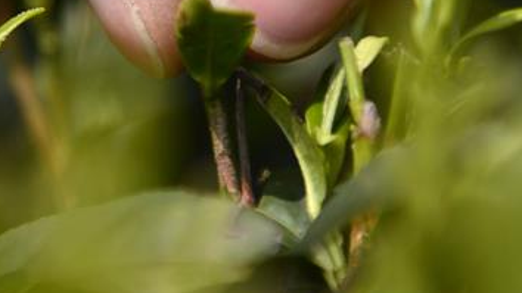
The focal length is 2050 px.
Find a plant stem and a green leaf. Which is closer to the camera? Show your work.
Plant stem: pixel (226, 150), depth: about 18.7 cm
Green leaf: pixel (137, 245), depth: about 16.5 cm
Comparison: 16.5 < 18.7
Closer: green leaf
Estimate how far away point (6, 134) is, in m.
0.23
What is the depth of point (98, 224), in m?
0.17
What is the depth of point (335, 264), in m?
0.18
